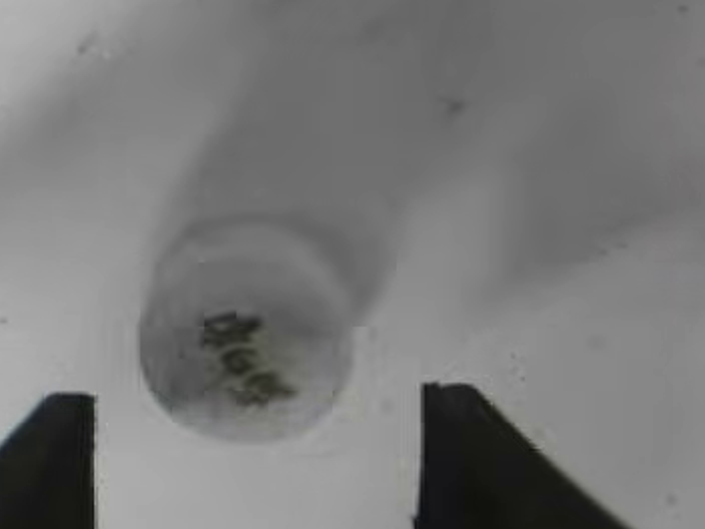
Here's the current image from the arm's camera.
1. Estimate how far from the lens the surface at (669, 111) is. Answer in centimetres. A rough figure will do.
14
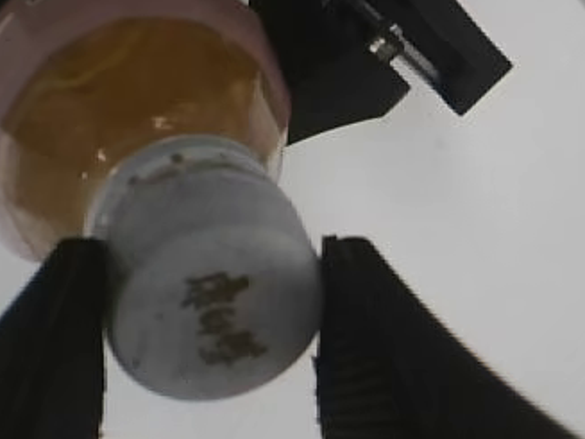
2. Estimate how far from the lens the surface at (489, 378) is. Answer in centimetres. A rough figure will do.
9
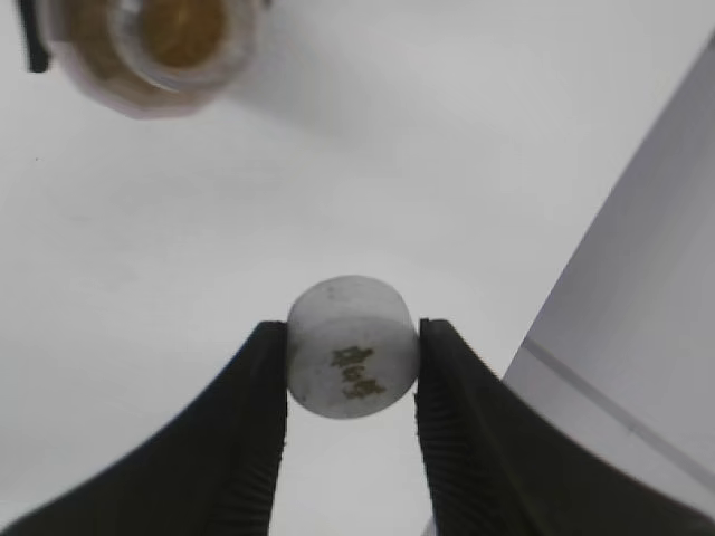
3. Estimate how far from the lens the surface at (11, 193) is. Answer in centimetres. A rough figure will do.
31
